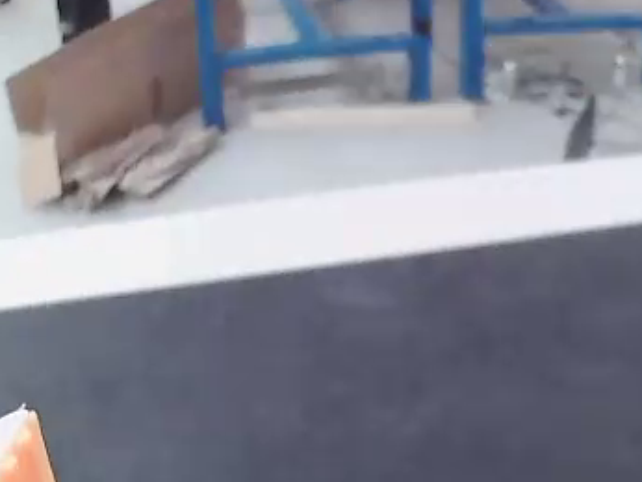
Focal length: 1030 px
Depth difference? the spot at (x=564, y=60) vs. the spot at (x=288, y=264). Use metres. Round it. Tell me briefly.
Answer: Around 2.5 meters, I think.
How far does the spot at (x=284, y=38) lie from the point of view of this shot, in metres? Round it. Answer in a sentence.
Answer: Its depth is about 3.5 meters.
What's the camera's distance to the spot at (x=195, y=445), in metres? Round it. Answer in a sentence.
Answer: It's about 0.8 meters away.
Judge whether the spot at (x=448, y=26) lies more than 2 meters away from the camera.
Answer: Yes
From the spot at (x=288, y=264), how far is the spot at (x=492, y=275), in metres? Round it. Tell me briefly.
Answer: Around 0.2 meters, point to point.
